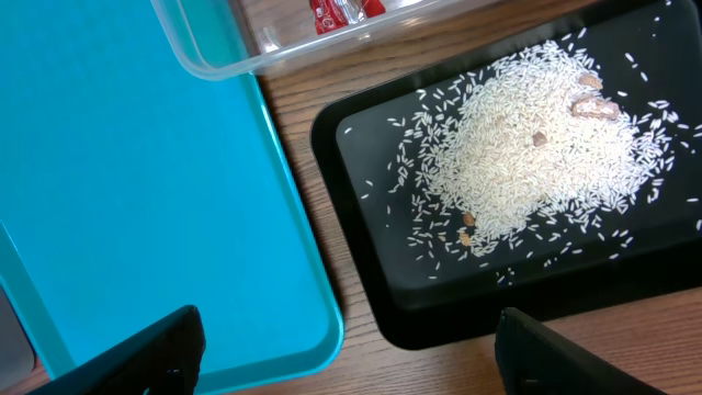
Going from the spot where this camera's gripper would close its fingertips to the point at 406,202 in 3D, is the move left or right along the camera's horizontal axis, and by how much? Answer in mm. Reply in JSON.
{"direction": "right", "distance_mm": 45}

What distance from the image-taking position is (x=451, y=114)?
0.844 ft

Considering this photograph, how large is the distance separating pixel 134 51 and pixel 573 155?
339mm

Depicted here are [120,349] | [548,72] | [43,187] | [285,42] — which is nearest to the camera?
[120,349]

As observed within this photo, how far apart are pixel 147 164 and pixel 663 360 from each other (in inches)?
17.47

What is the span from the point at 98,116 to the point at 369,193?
23.4 centimetres

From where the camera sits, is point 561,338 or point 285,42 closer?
point 561,338

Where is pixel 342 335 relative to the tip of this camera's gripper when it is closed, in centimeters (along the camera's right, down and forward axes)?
(-0.4, 8.0, 20.0)

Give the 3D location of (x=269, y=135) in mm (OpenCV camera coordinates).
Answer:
(-61, -47, 278)

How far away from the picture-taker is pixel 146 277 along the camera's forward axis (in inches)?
12.70

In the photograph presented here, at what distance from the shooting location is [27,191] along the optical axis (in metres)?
0.319

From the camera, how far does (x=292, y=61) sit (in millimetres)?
247

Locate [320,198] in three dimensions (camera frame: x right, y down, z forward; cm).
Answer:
(-2.2, 0.2, 28.6)

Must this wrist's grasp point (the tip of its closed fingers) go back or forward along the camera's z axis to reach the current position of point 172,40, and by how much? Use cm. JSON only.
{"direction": "forward", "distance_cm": 7.9}

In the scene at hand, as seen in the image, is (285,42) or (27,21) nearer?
(285,42)

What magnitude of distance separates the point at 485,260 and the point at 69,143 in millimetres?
360

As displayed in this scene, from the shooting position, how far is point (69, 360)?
1.161ft

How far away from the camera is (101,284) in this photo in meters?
0.331

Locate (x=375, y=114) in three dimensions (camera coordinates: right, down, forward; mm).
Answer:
(21, -60, 264)

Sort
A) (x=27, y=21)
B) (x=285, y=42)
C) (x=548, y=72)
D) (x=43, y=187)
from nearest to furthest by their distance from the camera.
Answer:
1. (x=548, y=72)
2. (x=285, y=42)
3. (x=27, y=21)
4. (x=43, y=187)

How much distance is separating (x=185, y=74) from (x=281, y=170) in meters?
0.105

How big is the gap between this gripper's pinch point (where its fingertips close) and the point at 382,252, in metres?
0.195

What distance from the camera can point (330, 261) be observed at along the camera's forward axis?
0.297m

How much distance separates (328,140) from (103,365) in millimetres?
222

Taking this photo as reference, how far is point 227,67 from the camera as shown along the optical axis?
0.580ft

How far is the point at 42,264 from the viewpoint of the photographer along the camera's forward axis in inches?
13.20

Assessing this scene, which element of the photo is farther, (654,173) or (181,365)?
(654,173)
